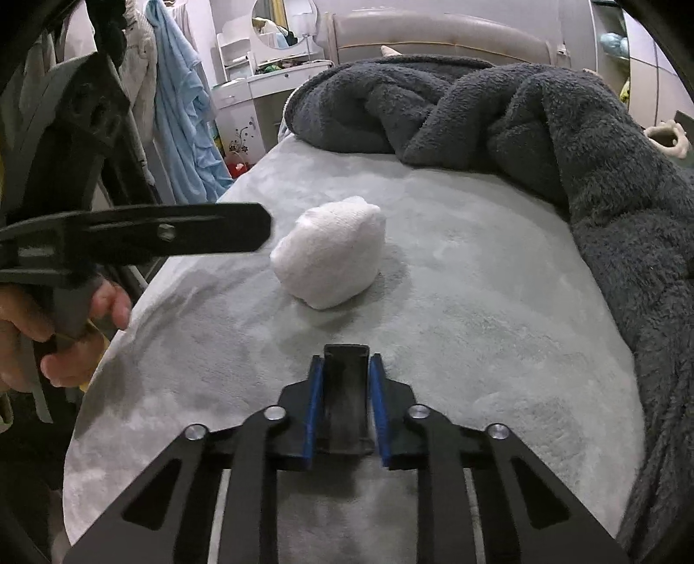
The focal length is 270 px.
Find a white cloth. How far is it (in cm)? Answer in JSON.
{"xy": [326, 261], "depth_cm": 12.7}
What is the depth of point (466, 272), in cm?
16.1
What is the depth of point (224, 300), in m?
0.167
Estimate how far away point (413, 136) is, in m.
0.286
